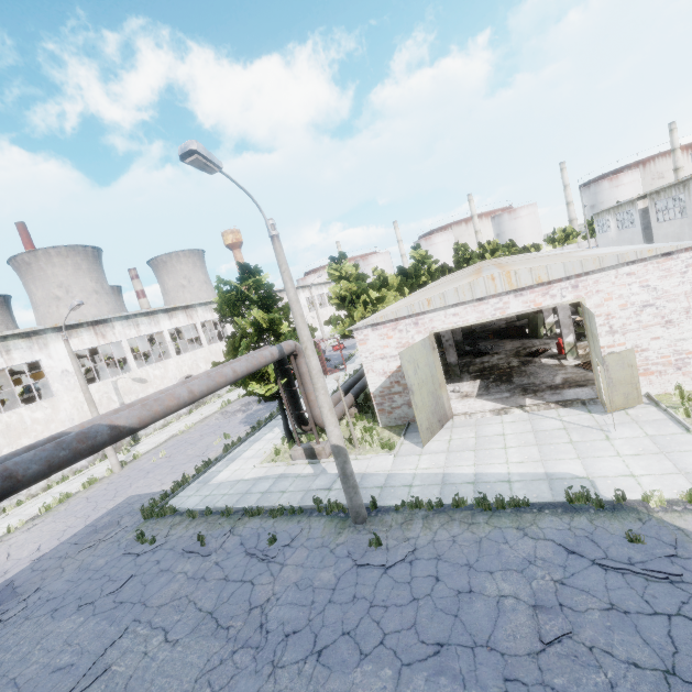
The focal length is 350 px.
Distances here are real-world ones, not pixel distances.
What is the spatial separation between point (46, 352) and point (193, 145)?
24.1 m

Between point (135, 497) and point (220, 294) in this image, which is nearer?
point (220, 294)

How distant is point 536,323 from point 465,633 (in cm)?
2147

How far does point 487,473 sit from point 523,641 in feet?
17.2

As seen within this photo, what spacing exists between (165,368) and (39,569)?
789 inches

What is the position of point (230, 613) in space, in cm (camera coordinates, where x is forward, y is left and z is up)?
(851, 279, -646)

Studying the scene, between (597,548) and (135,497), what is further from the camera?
(135,497)

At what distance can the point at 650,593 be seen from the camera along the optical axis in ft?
20.5

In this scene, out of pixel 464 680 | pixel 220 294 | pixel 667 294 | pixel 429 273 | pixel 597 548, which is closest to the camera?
pixel 464 680

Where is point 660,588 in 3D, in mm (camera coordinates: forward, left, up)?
(6292, -5646, -4348)

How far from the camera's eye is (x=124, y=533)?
45.7 ft

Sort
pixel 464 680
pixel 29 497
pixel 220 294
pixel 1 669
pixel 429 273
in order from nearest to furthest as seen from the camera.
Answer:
pixel 464 680
pixel 1 669
pixel 220 294
pixel 29 497
pixel 429 273

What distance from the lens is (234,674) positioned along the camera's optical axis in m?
6.97

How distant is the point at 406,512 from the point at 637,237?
46087 mm

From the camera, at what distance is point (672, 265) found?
11797 mm

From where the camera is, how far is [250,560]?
33.4 feet

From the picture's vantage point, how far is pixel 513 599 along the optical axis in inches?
270

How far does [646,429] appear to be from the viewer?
10.9 metres

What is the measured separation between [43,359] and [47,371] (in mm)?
837

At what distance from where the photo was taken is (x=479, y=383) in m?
18.8

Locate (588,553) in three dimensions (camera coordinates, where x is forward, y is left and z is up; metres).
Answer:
(7.33, -5.05, -4.35)

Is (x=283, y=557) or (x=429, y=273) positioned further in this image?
(x=429, y=273)

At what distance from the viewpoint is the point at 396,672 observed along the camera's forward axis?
6.17m
